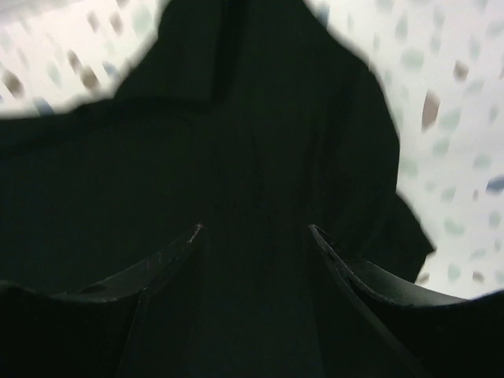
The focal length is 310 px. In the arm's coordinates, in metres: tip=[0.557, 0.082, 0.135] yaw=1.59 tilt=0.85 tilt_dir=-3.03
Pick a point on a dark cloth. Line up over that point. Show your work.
Dark cloth: pixel (249, 129)
Going straight down, the gripper lands at: (270, 211)
Gap right in the picture: about -0.018 m
Gap up in the picture: about 0.067 m
Picture right, in the arm's axes = (cos(yaw), sin(yaw)) = (cos(1.59), sin(1.59)) = (-0.019, 1.000)
Picture up, in the arm's axes = (-sin(yaw), cos(yaw)) = (-1.000, -0.019)
Move = gap right * picture right + gap up * picture up = -0.018 * (-0.019, 1.000) + 0.067 * (-1.000, -0.019) = (-0.067, -0.019) m
New position = tip + move = (0.557, 0.082) + (-0.067, -0.019) = (0.490, 0.063) m
Length of the move = sqrt((-0.067)^2 + (-0.019)^2) = 0.070 m
Lined up before the move (within 0.02 m)? 0.070 >= 0.02, so no
